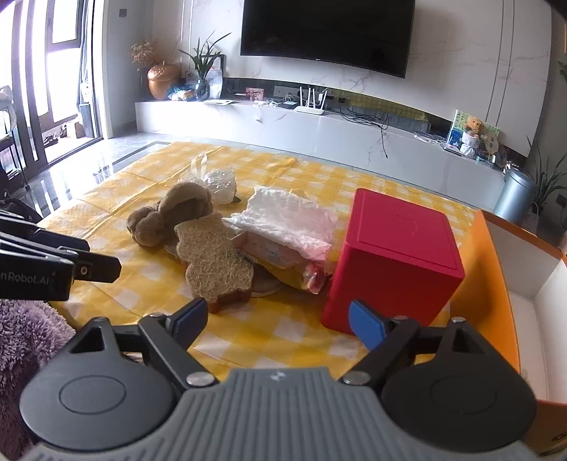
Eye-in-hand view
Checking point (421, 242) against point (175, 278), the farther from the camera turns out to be point (175, 278).
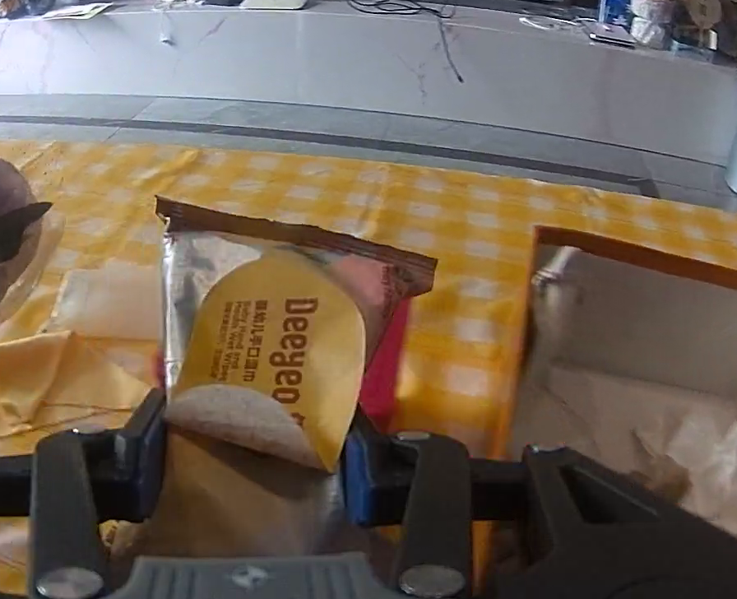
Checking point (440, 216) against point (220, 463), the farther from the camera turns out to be point (440, 216).
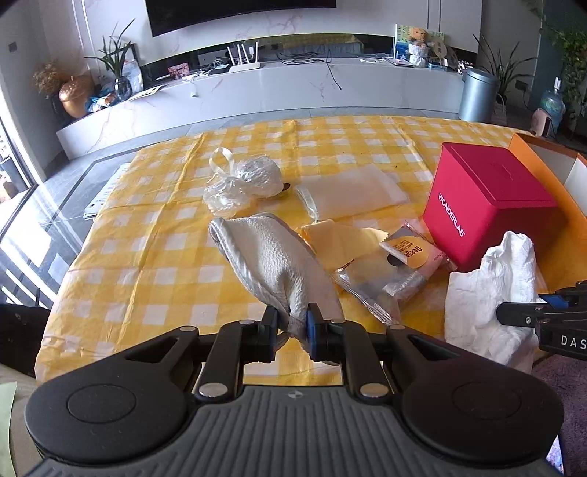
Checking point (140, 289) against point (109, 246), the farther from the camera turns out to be point (109, 246).
